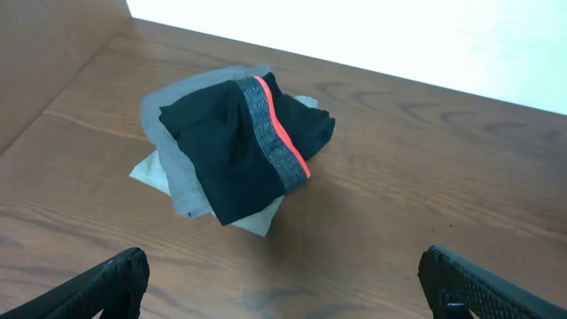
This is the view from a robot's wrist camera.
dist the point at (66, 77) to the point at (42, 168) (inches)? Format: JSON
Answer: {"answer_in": 8.4}
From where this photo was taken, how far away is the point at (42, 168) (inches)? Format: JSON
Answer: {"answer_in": 19.6}
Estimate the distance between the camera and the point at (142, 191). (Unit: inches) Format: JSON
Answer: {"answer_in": 19.3}
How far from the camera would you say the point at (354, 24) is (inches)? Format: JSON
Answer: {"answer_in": 24.7}
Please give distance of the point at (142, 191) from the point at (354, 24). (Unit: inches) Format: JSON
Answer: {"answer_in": 21.6}
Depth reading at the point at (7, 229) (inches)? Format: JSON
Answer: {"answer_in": 17.3}
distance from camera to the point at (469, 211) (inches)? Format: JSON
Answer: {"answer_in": 20.7}
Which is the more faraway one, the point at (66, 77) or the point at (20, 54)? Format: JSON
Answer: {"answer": "point at (66, 77)"}
